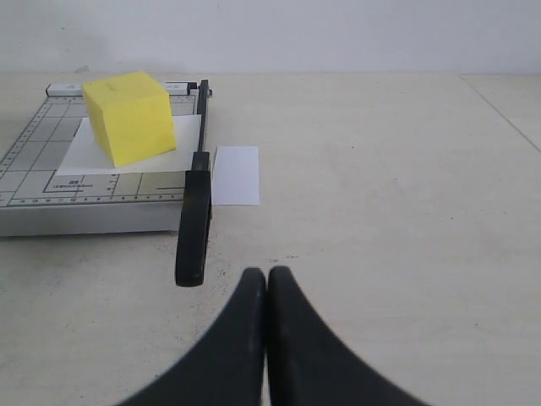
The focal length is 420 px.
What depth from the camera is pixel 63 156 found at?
0.40 m

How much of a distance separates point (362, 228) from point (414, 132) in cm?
20.3

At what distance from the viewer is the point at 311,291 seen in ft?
1.07

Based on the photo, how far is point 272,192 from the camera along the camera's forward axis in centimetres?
42.4

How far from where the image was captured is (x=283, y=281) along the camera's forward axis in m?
0.10

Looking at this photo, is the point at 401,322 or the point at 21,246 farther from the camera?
the point at 21,246

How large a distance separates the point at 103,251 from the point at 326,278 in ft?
0.62

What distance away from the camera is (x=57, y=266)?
0.34 meters

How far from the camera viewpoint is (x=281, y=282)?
105mm

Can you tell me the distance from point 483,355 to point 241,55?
51.7 centimetres

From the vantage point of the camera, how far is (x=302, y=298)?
0.10 meters

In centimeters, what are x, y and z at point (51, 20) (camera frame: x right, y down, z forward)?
(-31.1, -23.6, 60.2)

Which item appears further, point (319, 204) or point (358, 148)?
point (358, 148)

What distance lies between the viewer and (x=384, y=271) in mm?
344

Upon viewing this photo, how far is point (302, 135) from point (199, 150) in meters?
0.15

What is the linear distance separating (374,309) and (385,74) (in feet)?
1.51

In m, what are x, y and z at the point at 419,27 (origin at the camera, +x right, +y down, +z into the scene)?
(0.226, -0.238, 0.632)

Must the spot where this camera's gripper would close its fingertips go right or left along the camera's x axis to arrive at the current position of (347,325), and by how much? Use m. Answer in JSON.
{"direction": "right", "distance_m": 0.057}

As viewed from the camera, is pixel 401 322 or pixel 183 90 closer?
pixel 401 322

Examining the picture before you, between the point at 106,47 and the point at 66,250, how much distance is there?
0.39 metres

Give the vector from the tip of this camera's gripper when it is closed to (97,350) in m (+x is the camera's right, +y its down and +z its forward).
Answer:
(-0.116, 0.080, 0.164)

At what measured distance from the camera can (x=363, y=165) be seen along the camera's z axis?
466 mm

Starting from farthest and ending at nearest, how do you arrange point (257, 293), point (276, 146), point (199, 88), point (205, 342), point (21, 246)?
point (199, 88)
point (276, 146)
point (21, 246)
point (257, 293)
point (205, 342)

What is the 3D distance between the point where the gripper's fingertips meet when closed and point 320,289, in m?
0.22

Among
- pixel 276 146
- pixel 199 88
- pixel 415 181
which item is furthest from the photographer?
pixel 199 88

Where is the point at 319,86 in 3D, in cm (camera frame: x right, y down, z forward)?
(7.7, -15.0, 63.2)

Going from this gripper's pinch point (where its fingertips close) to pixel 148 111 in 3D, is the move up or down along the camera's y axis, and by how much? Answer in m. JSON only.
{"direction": "up", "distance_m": 0.098}
